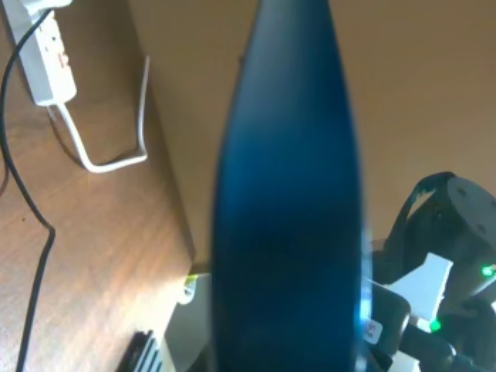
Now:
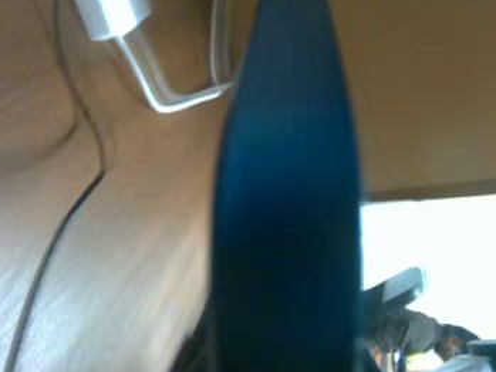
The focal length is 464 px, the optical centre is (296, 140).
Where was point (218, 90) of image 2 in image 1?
[145, 153]
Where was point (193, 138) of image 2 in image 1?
[120, 196]
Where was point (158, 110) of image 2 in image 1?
[90, 169]
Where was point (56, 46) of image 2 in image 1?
[5, 109]
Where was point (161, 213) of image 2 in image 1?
[86, 264]
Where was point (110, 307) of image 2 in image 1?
[35, 348]
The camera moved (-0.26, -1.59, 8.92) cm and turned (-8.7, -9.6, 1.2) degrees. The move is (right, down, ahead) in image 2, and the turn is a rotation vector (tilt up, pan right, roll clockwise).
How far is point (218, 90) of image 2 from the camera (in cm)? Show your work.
In image 1: (145, 153)
Lens distortion: small
Corrected for the turn = (145, 153) rotated by (8.7, 9.6, -1.2) degrees = (226, 85)
Parallax in x = 226 - 218 = 8 px, too small to triangulate
Depth ≈ 72.8 cm
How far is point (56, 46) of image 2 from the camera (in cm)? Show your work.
In image 1: (5, 109)
Lens distortion: small
Corrected for the turn = (5, 109) rotated by (8.7, 9.6, -1.2) degrees = (98, 48)
Parallax in x = 98 - 56 = 42 px
Pixels from centre = 98 - 296 = -198 px
Depth = (focal length * move right - pixels from centre * move ahead) / parallax = (464 * (-0.26) - (-198) * 8.92) / 42 = (-120.64 - (-1766.16)) / 42 = 1645.52 / 42 = 39.2 cm
